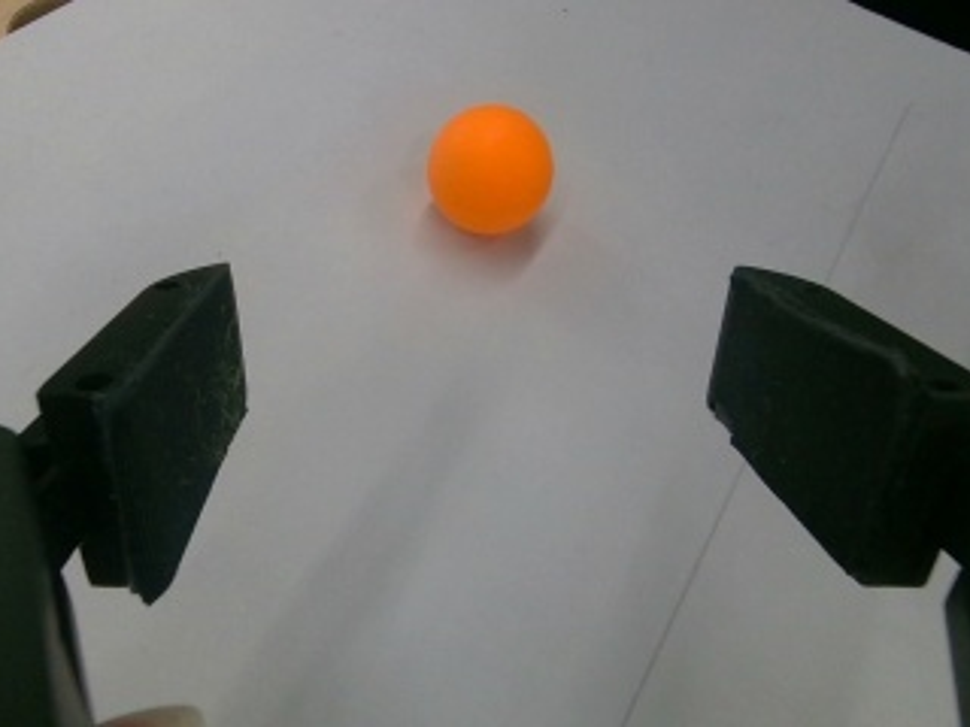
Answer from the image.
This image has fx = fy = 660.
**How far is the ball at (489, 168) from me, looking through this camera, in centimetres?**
19.3 cm

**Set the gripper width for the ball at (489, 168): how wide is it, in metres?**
0.038 m

